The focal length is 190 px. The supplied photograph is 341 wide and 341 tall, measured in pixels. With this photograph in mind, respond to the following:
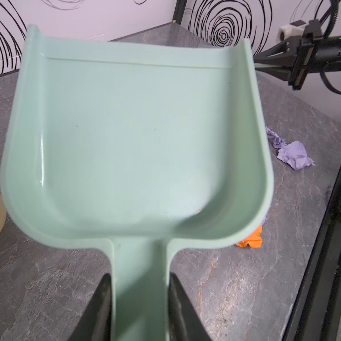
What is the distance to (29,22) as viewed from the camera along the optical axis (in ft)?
1.39

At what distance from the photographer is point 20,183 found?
89 millimetres

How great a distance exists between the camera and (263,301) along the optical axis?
1.024ft

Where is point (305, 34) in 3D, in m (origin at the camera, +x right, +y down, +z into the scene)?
(0.246, -0.236, 0.406)

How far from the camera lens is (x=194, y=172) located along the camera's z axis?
12.9cm

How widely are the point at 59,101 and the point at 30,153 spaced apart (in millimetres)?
38

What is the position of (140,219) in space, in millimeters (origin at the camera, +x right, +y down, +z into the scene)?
(-20, 29, 117)

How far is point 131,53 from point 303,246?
0.42 meters

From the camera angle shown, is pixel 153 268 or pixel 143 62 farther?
pixel 143 62

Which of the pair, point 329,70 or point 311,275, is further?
point 329,70

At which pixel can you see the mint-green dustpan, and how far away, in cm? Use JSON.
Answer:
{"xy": [135, 132], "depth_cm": 12.4}

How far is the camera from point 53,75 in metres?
0.12

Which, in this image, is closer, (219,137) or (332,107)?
(219,137)

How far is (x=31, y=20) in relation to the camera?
42.5 centimetres

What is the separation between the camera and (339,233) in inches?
16.91

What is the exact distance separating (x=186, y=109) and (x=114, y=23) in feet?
2.15

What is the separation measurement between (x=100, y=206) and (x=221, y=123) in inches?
3.74

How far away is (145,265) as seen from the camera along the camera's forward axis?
79 mm
